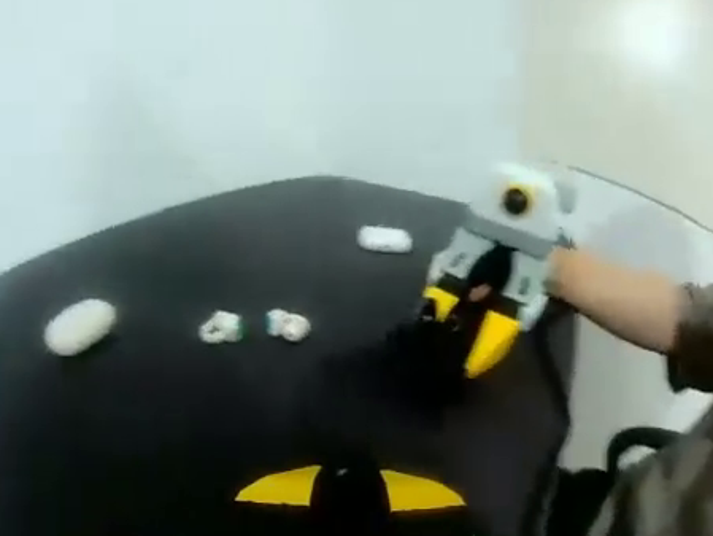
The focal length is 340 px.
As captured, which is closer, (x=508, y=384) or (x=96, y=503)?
(x=96, y=503)

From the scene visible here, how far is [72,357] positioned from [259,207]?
1.376 ft

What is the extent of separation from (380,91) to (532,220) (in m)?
0.66

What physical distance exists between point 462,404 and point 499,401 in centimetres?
2.6

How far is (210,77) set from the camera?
57.0 centimetres

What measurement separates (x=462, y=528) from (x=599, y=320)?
1.065ft

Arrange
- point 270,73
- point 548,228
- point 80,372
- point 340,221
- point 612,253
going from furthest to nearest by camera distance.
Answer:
point 270,73 > point 612,253 > point 340,221 > point 548,228 > point 80,372

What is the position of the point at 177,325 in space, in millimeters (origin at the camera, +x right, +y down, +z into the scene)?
(-138, 40, 230)

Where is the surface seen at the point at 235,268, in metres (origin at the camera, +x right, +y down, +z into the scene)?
(-0.123, -0.002, 0.329)

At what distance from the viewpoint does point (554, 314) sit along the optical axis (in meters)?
0.29

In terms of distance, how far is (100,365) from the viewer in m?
0.18

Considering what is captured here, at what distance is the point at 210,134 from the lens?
0.63 metres

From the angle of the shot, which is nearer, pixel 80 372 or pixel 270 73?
pixel 80 372

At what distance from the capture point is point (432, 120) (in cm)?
72.3

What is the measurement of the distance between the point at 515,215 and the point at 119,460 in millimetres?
308

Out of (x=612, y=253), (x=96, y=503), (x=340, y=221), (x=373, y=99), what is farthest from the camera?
(x=373, y=99)

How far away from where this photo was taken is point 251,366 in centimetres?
19.6

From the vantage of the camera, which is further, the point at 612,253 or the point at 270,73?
the point at 270,73

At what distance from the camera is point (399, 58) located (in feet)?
2.30

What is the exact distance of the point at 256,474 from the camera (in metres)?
0.13

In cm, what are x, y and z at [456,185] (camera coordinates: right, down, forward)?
(23.2, -19.8, 75.0)

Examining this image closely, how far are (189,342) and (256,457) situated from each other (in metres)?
0.11

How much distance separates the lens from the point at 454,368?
18.3 centimetres
